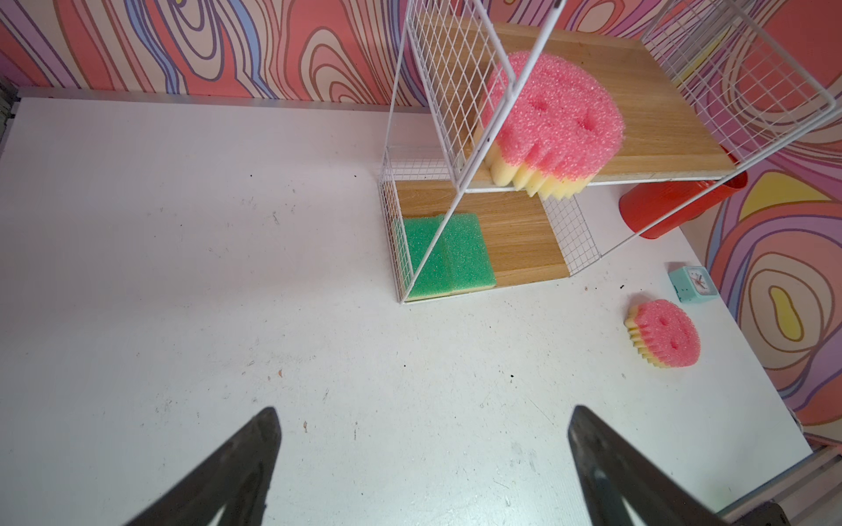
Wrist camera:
[request] Is the rectangular sponge located at 457,269 to the gripper's left or to its right?
[reply] For alignment with the rectangular sponge located at 457,269, the direction of travel is right.
[request] Approach-axis distance from fingertips to the rectangular sponge located at 457,269, please.
[reply] The approach-axis offset between the TCP and the rectangular sponge located at 457,269 is 306 millimeters.
